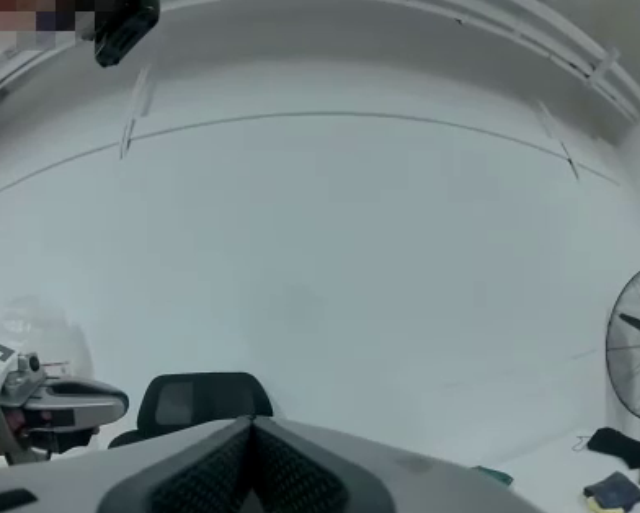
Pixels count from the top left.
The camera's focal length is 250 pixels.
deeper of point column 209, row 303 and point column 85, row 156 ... point column 85, row 156
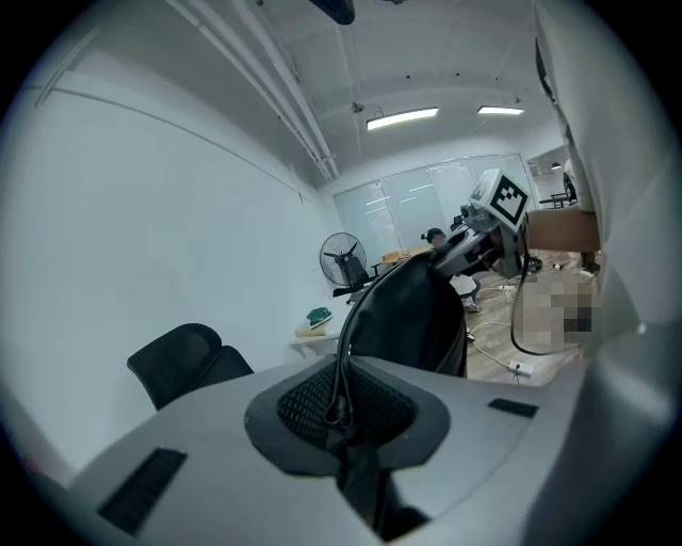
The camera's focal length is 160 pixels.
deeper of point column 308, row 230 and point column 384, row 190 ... point column 384, row 190
